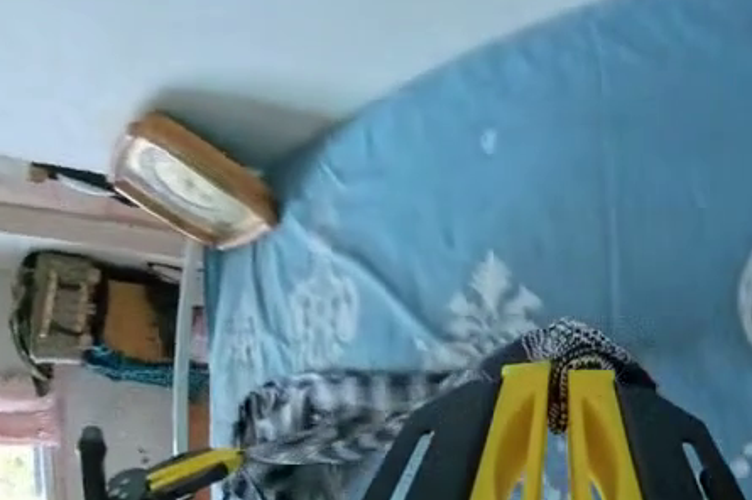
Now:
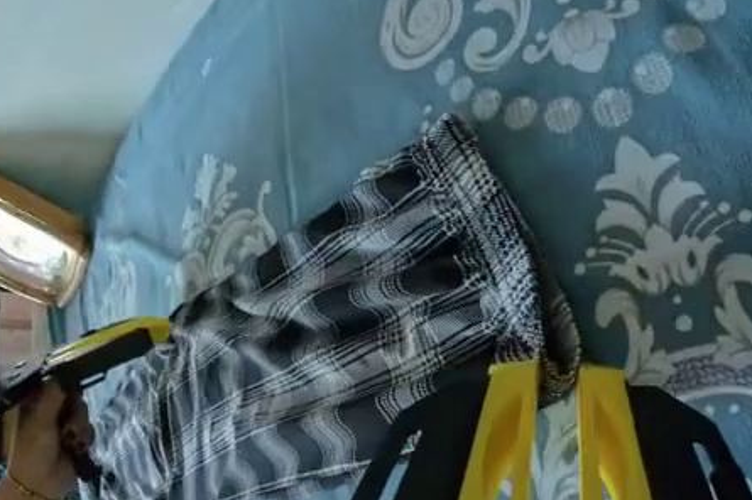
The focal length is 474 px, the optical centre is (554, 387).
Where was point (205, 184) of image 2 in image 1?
[489, 286]
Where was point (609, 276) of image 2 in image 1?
out of view
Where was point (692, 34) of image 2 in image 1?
out of view
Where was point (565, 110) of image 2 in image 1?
out of view
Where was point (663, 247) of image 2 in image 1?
out of view
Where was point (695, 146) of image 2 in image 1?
out of view
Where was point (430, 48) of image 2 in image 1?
out of view
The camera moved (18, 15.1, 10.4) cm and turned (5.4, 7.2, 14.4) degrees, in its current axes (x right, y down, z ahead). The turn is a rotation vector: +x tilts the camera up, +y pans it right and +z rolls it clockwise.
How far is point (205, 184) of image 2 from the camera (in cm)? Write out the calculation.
Match in image 1: (489, 286)
Lens distortion: too large to triangulate
Depth by eye ~ 33.7 cm
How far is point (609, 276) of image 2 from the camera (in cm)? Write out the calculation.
Match in image 1: out of view, so can't triangulate
Depth by eye ~ 18.0 cm
